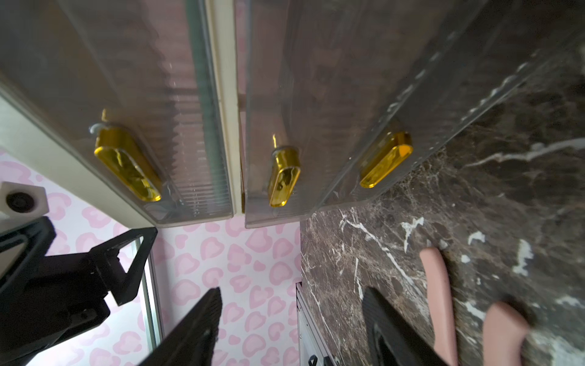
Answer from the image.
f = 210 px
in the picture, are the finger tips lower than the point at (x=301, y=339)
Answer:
no
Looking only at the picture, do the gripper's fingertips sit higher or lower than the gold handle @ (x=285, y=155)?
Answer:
lower
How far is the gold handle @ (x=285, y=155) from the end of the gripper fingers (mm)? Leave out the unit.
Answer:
64
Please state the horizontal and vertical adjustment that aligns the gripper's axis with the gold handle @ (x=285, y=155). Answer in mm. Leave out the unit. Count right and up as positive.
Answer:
(-3, 54)
